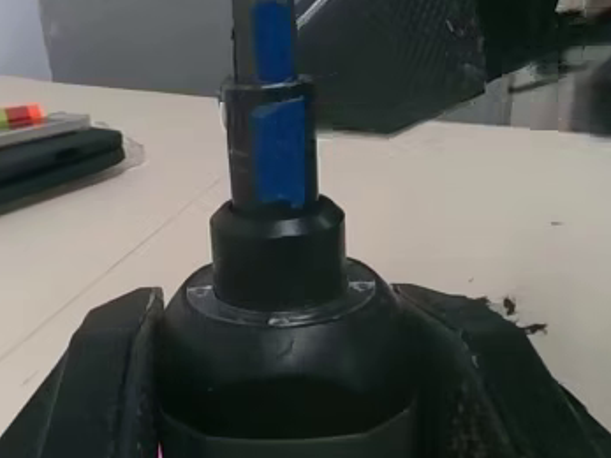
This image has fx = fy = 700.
- How far does the camera sit from pixel <488, 347>? Reply in plain English.
- Approximately 3.0 inches.
- Checking: how far is pixel <384, 439> from my camera right now? Reply in plain English.
- Close to 3.1 inches.
- Give the depth of pixel <78, 395> relative to the camera. Reply in plain English.
- That's 2.7 inches.
- What's the distance from my viewpoint to pixel <176, 381>? Reply in plain English.
- 3.1 inches, roughly.
- Checking: how far is pixel <272, 124> from my camera right now? Reply in plain English.
- Looks like 3.0 inches.
- what's the real distance pixel <384, 439> to pixel <78, 395>
Reply in plain English.
- They're about 1.3 inches apart.
- Depth to pixel <569, 416>, please. Reply in plain English.
- Somewhere near 2.7 inches.
